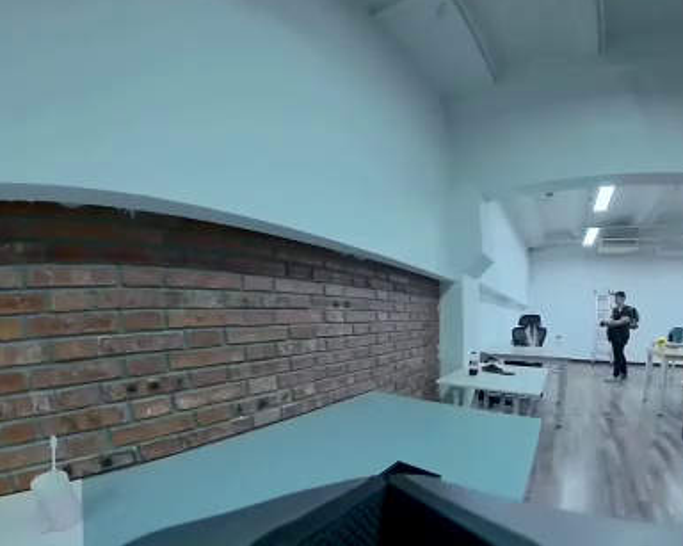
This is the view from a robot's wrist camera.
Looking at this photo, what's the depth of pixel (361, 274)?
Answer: About 1.3 metres.
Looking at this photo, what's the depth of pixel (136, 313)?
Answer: About 0.6 metres.
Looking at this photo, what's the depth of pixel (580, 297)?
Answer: About 4.0 metres.
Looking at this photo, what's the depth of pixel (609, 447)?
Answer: About 1.2 metres.
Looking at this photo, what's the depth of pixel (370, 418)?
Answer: About 0.9 metres.
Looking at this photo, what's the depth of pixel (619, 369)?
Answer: About 2.8 metres.
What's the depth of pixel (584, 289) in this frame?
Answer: About 4.0 metres.
